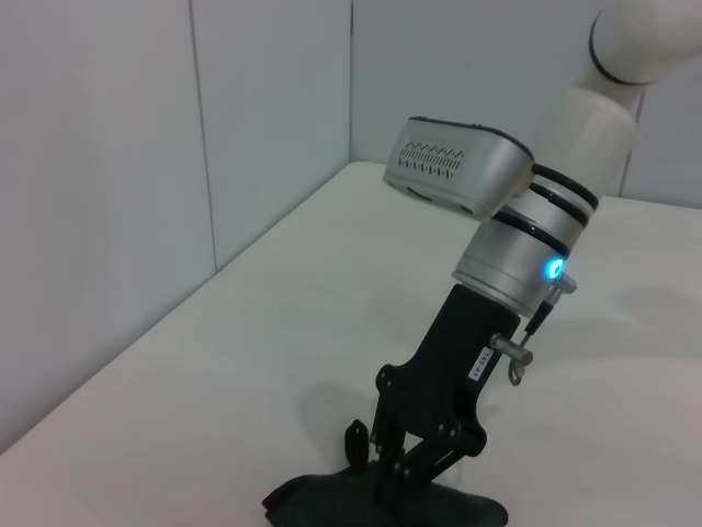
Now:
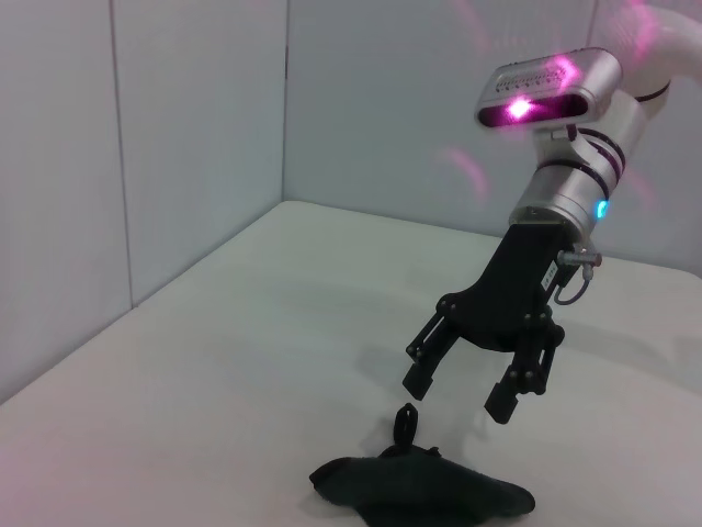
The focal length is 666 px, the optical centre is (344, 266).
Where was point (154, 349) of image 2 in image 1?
[240, 311]
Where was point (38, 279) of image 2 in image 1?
[133, 248]
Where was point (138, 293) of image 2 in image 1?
[222, 257]
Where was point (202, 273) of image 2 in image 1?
[278, 237]
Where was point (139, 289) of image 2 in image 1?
[222, 254]
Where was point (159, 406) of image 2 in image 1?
[250, 365]
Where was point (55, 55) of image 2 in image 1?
[139, 32]
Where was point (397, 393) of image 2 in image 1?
hidden
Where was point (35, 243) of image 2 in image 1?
[129, 214]
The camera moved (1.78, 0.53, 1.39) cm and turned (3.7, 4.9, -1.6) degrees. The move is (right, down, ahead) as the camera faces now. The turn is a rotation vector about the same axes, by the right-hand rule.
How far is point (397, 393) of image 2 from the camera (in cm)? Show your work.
Match in image 1: hidden, so can't triangulate
Depth ≈ 60.6 cm
